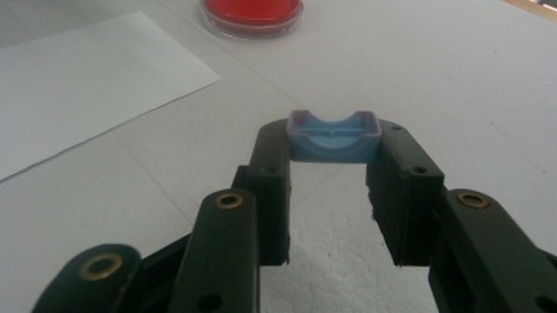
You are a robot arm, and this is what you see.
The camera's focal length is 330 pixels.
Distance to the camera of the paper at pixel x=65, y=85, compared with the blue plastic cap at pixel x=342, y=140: farther.
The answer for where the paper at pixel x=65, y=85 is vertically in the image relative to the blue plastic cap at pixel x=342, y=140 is up.
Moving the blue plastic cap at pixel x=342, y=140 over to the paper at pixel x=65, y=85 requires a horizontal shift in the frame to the left.
